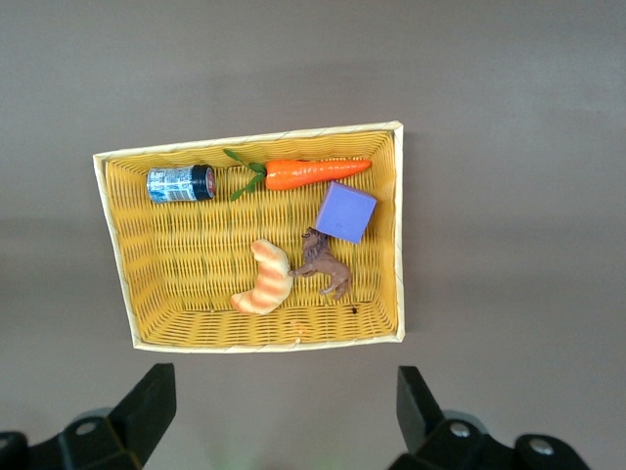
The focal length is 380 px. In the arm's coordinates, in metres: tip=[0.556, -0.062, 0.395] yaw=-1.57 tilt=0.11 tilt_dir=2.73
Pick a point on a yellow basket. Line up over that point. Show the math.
Yellow basket: pixel (117, 246)
Where the gripper would land: (315, 226)
Offset right in the picture ≈ -0.267 m
Offset up in the picture ≈ -0.026 m
Picture right, in the arm's axes = (cos(yaw), sin(yaw)) = (cos(-1.57), sin(-1.57)) = (0.001, -1.000)
Picture up, in the arm's axes = (-sin(yaw), cos(yaw)) = (1.000, 0.001)
Move = offset right * picture right + offset up * picture up = -0.267 * (0.001, -1.000) + (-0.026) * (1.000, 0.001) = (-0.026, 0.267) m
Target = tip + move = (0.556, -0.062) + (-0.026, 0.267) = (0.530, 0.205) m
Length of the move = sqrt((-0.026)^2 + 0.267^2) = 0.268 m
Lined up already (within 0.02 m)? 0.268 >= 0.02, so no
